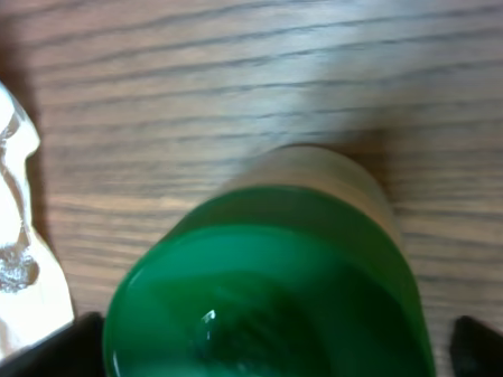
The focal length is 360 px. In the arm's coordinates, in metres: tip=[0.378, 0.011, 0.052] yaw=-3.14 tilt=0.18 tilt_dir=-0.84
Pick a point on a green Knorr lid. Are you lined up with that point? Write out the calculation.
Green Knorr lid: at (266, 309)
Going straight down, the gripper lands at: (306, 241)
Offset right in the picture ~ -0.001 m
Offset up in the picture ~ 0.023 m (measured in the arm's xy plane; from this camera angle, the point appears below the landing spot)
Picture right, in the arm's axes = (cos(yaw), sin(yaw)) = (cos(-3.14), sin(-3.14)) = (-1.000, -0.002)
Picture up, in the arm's axes = (-sin(yaw), cos(yaw)) = (0.002, -1.000)
Move = offset right * picture right + offset up * picture up = -0.001 * (-1.000, -0.002) + 0.023 * (0.002, -1.000) = (0.001, -0.023) m
Goal = tip + move = (0.378, 0.011) + (0.001, -0.023) = (0.379, -0.012) m
Distance to move = sqrt(0.001**2 + (-0.023)**2) = 0.023 m
Lined up (within 0.02 m)? 0.023 >= 0.02, so no
